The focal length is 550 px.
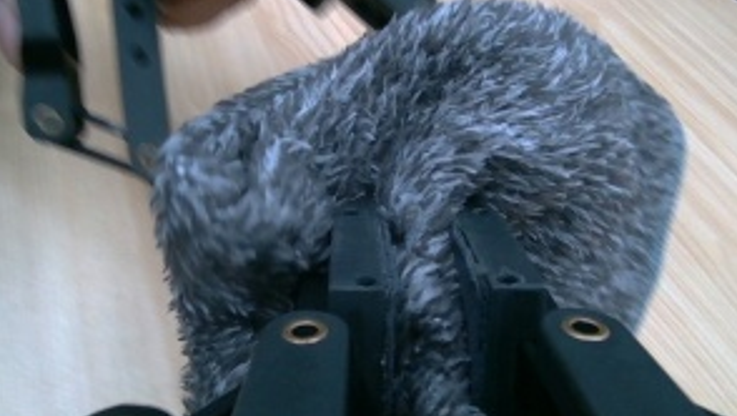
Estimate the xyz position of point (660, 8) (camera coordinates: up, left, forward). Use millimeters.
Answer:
(162, -237, 440)

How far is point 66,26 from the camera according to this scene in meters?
0.118

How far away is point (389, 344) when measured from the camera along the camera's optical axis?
0.269ft

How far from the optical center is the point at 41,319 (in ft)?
0.648

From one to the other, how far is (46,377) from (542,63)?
187mm

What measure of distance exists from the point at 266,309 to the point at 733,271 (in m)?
0.272

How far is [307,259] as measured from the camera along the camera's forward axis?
88mm

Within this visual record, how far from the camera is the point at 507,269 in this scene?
79mm

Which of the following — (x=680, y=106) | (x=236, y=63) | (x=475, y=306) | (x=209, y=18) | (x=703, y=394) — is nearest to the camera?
(x=475, y=306)

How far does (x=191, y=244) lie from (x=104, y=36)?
0.264 m

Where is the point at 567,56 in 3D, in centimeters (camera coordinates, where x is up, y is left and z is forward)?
(2.9, -3.8, 10.3)

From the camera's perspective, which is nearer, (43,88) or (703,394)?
(43,88)

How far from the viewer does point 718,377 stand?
233mm

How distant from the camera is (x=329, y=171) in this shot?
0.094m

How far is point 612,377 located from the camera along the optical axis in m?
0.062

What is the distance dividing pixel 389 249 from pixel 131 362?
5.72 inches

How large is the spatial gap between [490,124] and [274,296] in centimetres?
4.8

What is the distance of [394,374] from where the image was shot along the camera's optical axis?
0.278 ft

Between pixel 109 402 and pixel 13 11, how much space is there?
0.131 metres

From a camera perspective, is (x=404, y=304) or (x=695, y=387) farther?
(x=695, y=387)

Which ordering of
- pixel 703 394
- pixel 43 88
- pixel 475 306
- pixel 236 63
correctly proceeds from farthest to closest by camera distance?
pixel 236 63 → pixel 703 394 → pixel 43 88 → pixel 475 306

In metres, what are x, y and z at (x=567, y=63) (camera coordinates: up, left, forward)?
(0.027, -0.037, 0.102)

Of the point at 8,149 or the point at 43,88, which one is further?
the point at 8,149
